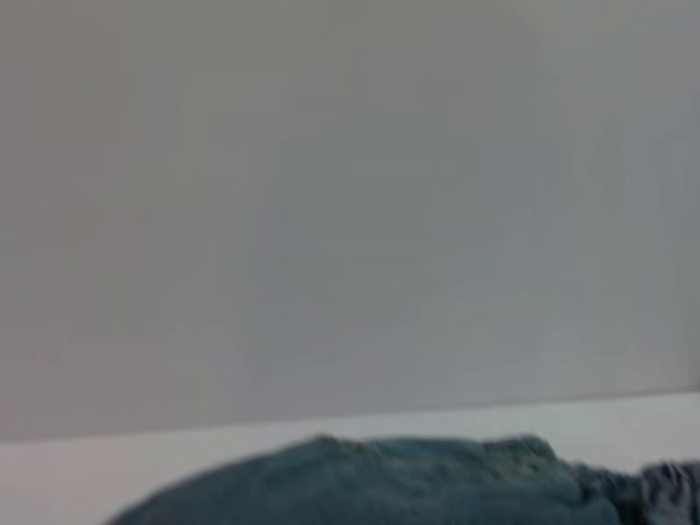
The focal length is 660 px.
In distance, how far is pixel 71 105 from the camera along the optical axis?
1.244 ft

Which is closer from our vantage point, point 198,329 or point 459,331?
point 198,329

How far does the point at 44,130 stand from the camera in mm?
376

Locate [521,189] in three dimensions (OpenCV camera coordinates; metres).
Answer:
(0.146, -0.062, 0.549)

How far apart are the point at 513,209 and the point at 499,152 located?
0.170 ft

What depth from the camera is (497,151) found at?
1.729 feet

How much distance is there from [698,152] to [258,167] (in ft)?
1.453

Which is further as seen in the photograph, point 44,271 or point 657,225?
point 657,225

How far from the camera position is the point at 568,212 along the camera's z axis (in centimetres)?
58.1

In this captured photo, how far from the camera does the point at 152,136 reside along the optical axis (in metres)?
0.404

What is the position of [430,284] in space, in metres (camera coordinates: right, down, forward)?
(0.070, 0.015, 0.533)

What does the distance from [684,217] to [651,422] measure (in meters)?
0.201

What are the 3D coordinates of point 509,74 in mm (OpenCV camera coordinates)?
(127, -146, 513)

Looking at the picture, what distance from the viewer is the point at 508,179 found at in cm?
54.0

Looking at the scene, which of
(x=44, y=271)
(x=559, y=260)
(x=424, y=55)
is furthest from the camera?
(x=559, y=260)

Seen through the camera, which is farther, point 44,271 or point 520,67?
point 520,67

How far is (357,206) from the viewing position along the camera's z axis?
18.97 inches

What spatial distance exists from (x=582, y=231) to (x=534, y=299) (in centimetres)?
7.4

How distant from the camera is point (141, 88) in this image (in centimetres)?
39.4

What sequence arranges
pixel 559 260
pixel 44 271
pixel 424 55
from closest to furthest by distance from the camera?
pixel 44 271, pixel 424 55, pixel 559 260

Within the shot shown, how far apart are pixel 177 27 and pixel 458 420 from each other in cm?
36.5

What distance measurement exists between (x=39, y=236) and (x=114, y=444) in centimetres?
13.6

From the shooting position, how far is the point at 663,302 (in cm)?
67.7
